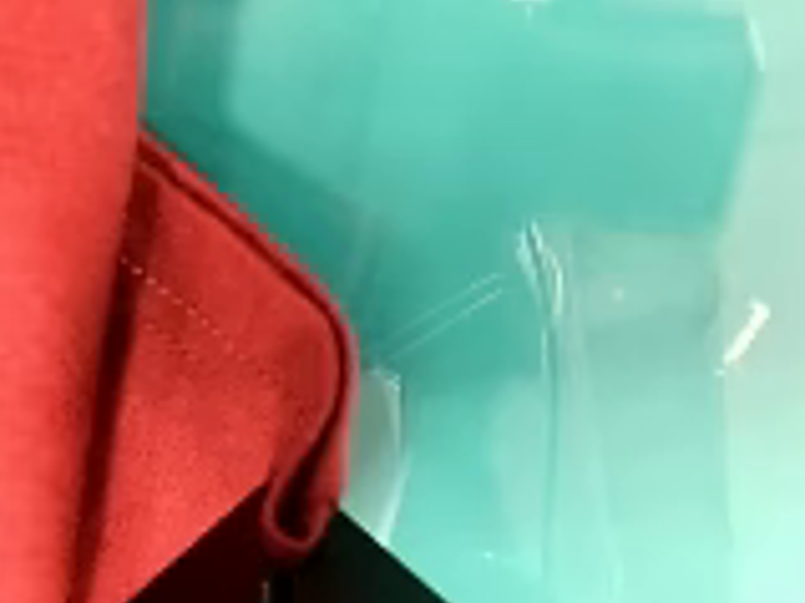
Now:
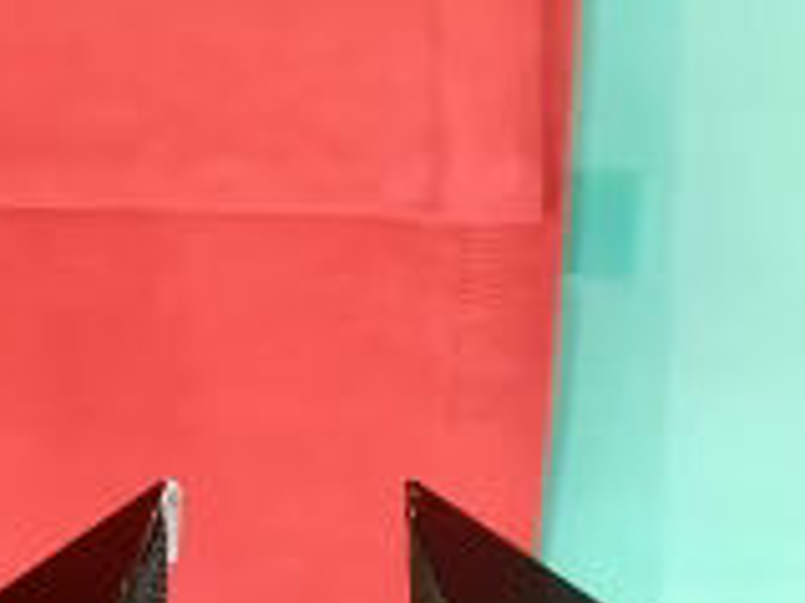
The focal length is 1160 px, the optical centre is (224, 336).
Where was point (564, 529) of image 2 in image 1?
[415, 229]
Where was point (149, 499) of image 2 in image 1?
on the gripper
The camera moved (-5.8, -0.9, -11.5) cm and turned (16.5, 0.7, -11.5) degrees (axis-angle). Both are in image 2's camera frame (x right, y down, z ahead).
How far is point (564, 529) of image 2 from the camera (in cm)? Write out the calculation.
Match in image 1: (415, 229)
Lens distortion: small
Corrected for the turn = (415, 229) rotated by (-16.5, -0.7, 11.5) degrees = (388, 604)
Parallax in x = 388 − 564 = -176 px
Pixels from centre = 388 − 224 = 164 px
Depth = (focal length × move right − pixels from centre × move ahead) ÷ parallax = (1160 × (-5.8) − 164 × (-11.5)) ÷ (-176) = (-6728 − (-1886)) ÷ (-176) = -4842 ÷ (-176) = 27.5 cm
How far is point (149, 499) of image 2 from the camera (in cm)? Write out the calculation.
Match in image 1: it moves with the camera, so can't triangulate
Depth by eye ≈ 16.2 cm
